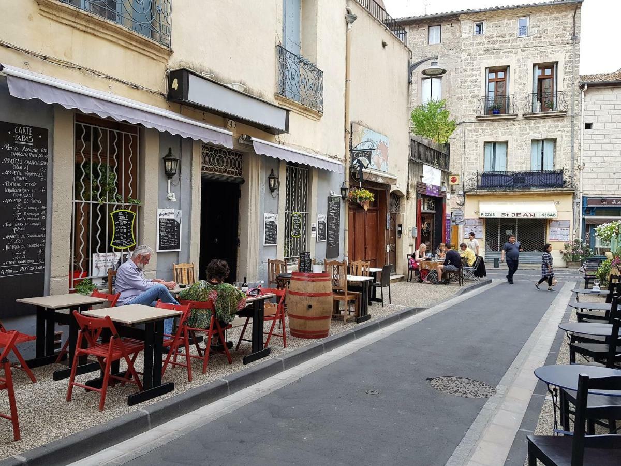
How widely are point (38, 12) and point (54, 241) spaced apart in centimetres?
259

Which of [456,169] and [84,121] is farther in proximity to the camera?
[456,169]

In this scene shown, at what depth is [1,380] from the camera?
12.2 feet

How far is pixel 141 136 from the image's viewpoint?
7.07 m

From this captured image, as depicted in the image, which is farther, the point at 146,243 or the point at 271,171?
the point at 271,171

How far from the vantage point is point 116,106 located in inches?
239

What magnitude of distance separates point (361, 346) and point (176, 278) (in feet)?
9.74

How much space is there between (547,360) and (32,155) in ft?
22.8

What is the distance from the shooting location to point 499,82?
93.3 ft

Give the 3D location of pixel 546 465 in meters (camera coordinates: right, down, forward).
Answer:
(1.29, 1.28, 2.75)

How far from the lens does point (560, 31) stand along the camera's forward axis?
2684cm

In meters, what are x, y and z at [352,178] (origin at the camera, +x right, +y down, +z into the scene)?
(1.11, -1.44, 13.20)

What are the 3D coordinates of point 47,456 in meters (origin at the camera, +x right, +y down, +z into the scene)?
(-1.83, 1.55, 3.48)

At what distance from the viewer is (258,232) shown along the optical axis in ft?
31.1

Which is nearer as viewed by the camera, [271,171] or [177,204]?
[177,204]

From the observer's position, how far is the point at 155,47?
7059mm

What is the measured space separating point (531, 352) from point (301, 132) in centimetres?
627

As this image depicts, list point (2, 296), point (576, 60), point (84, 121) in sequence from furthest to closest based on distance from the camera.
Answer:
point (576, 60) > point (84, 121) > point (2, 296)

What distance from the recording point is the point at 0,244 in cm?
533

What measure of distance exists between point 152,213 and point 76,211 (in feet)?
3.59

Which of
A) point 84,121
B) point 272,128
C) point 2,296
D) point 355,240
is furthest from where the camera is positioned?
point 355,240

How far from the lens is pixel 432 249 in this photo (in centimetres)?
2070

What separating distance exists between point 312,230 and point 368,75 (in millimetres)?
5369
